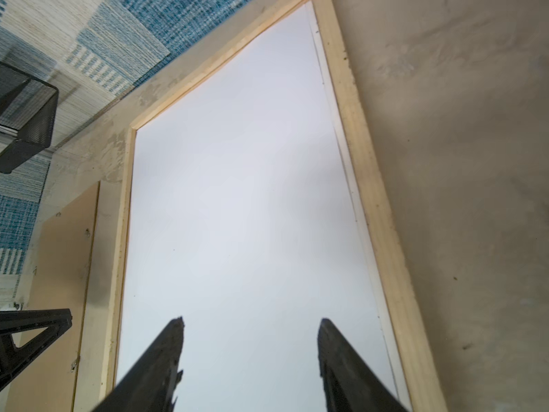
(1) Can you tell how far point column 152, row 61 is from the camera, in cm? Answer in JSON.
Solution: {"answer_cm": 42.2}
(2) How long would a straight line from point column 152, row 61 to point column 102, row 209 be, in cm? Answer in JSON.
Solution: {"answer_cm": 28.1}
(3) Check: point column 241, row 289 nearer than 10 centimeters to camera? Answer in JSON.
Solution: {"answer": false}
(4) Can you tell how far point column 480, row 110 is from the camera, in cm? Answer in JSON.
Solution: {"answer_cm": 15.8}
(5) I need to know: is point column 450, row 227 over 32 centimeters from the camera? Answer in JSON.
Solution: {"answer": false}
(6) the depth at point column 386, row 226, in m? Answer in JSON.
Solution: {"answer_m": 0.168}
